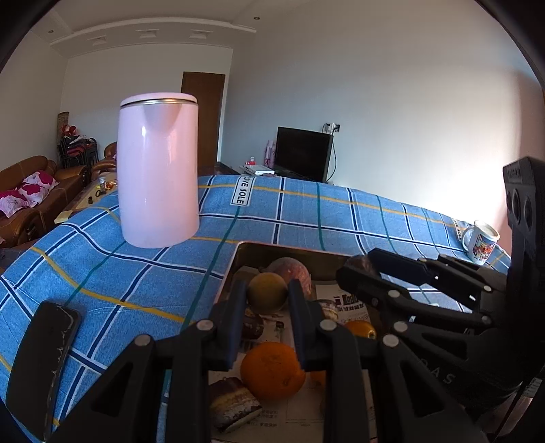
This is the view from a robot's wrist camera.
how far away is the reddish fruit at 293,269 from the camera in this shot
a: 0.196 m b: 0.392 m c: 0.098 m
a
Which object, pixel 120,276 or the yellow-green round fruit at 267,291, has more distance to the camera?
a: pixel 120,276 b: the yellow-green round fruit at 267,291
a
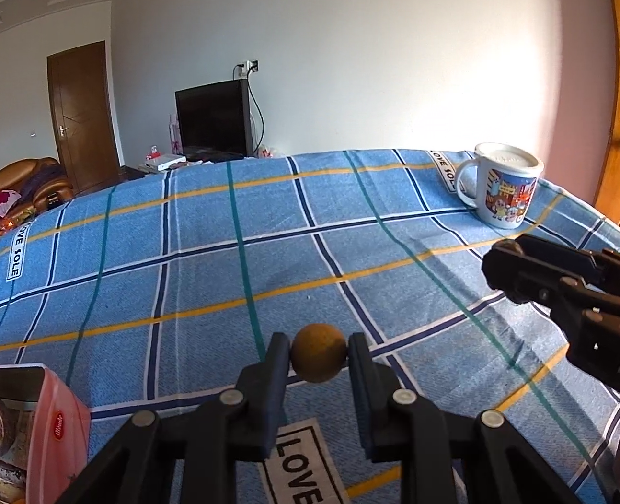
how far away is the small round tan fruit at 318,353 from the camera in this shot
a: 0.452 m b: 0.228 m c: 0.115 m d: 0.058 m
c
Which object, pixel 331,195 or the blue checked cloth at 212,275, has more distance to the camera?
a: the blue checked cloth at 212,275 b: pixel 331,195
b
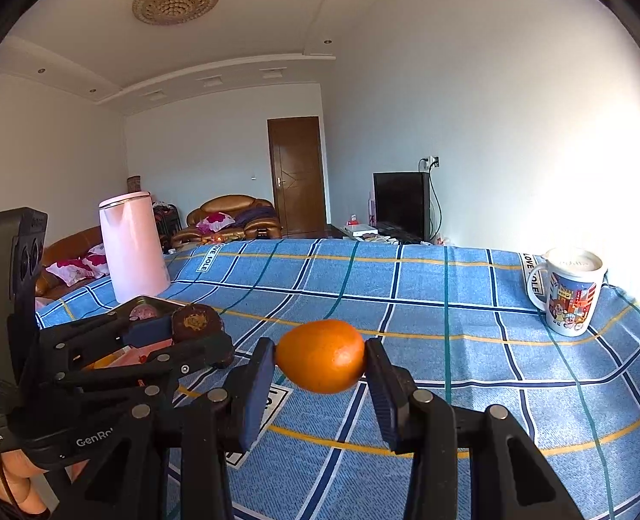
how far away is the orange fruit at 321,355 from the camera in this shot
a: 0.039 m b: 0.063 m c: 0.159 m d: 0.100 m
d
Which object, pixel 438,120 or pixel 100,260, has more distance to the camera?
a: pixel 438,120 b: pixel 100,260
b
